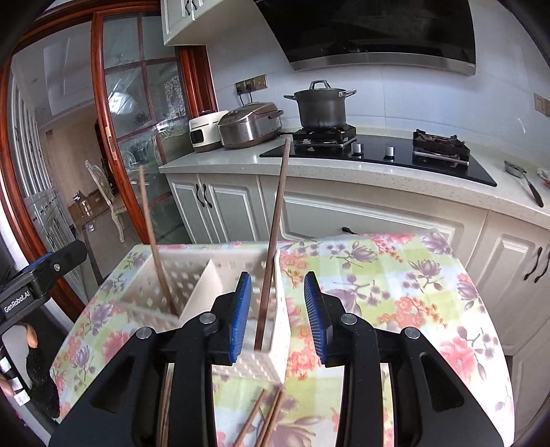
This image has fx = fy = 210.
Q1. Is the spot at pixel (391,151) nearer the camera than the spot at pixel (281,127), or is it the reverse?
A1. spot at pixel (391,151)

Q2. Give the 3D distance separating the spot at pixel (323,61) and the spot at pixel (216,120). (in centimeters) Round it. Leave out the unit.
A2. 67

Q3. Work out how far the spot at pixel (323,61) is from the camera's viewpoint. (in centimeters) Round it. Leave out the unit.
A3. 76

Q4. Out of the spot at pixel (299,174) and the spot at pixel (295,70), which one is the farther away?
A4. spot at pixel (295,70)

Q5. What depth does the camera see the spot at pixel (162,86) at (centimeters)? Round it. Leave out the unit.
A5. 109

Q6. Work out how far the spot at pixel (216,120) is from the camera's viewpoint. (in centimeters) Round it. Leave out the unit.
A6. 106

